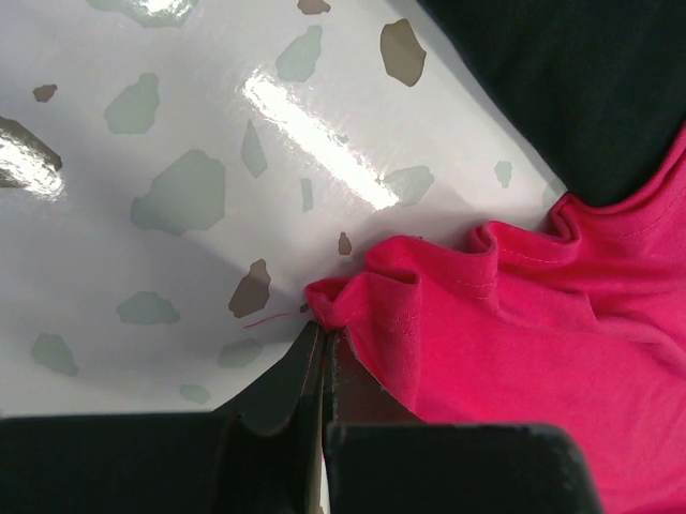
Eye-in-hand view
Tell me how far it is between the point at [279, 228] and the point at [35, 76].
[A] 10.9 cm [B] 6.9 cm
B
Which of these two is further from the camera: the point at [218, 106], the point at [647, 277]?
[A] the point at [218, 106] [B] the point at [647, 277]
B
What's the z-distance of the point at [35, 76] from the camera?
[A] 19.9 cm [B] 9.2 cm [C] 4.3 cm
B
